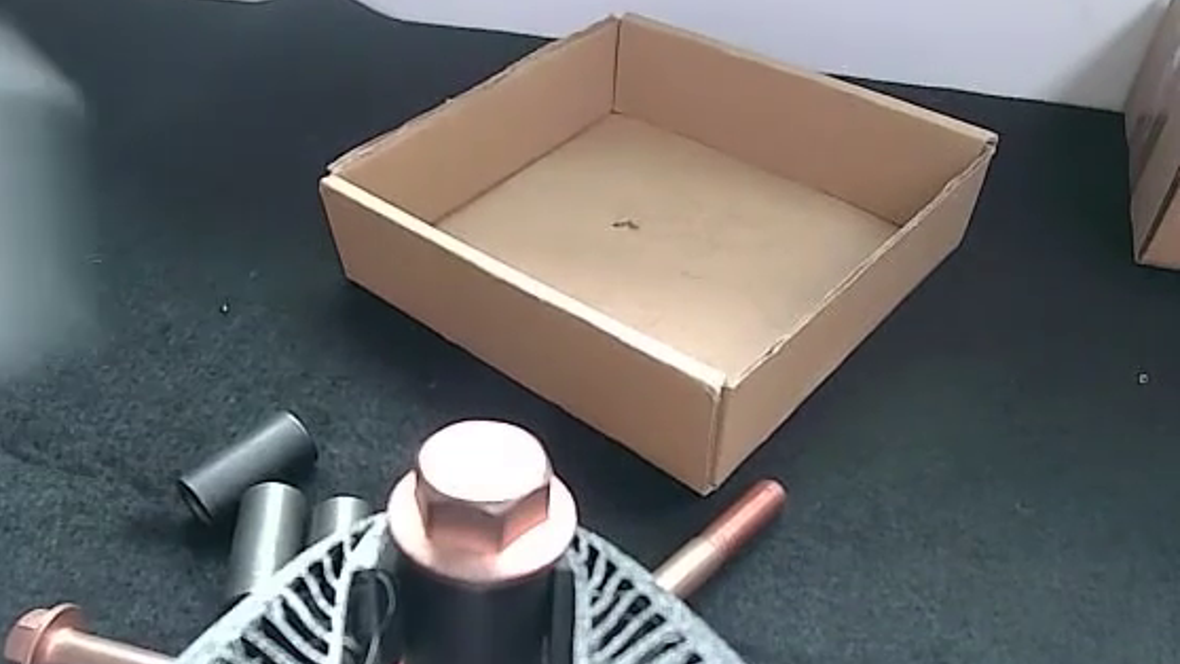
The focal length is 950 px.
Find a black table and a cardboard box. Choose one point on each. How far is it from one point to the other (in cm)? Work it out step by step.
Black table: at (1011, 593), depth ≈ 23.4 cm
Cardboard box: at (525, 326), depth ≈ 26.9 cm
Difference in the image plane ≈ 13.7 cm
Depth difference = 26.9 − 23.4 = 3.5 cm
Distance = √(difference in the image plane² + depth difference²) = √(13.7² + 3.5²) = 14.1 cm
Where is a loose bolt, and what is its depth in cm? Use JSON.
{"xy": [83, 646], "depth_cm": 21.8}
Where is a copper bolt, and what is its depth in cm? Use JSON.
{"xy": [472, 487], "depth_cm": 11.1}
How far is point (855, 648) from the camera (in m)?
0.225
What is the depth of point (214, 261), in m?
0.347
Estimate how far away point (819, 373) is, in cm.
28.5
